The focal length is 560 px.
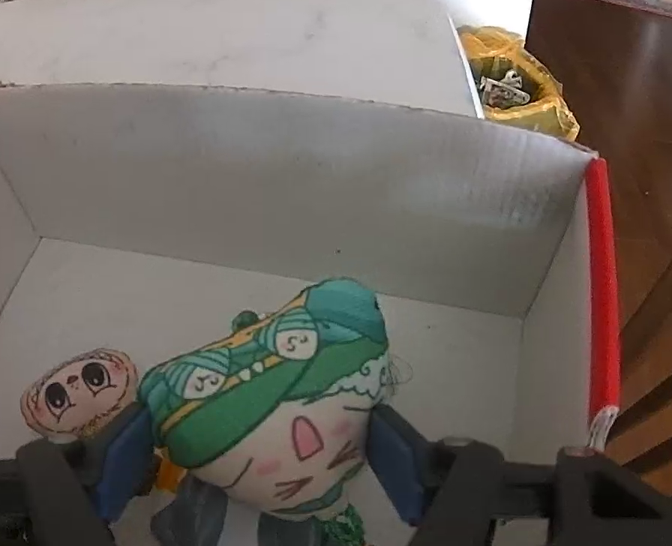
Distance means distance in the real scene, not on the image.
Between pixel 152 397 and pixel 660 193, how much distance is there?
61.99 inches

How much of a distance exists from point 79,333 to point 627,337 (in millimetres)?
469

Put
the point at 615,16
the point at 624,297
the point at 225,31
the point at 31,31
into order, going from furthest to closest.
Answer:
the point at 615,16
the point at 624,297
the point at 31,31
the point at 225,31

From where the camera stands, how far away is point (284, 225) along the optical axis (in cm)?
24.6

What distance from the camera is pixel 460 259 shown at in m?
0.236

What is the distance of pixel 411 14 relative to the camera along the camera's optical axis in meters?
0.430

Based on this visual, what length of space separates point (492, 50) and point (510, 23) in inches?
4.16

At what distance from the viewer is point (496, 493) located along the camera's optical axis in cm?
7.9

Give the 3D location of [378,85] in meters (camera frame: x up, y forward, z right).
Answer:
(0.129, 0.371, 0.031)

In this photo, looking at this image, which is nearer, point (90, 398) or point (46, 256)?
point (90, 398)

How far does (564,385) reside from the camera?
0.538 ft

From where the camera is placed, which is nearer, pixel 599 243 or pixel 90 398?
pixel 599 243

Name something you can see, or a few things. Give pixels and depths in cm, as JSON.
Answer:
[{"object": "white table", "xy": [164, 28], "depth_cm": 43.1}, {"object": "plush", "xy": [276, 388], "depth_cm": 12.9}]

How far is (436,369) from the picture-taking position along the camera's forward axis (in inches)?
9.67

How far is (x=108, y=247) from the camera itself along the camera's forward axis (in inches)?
11.36

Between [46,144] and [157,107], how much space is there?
69 millimetres

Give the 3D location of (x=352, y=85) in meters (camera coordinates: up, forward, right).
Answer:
(0.130, 0.372, 0.014)

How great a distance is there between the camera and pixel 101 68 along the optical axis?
40.1 centimetres
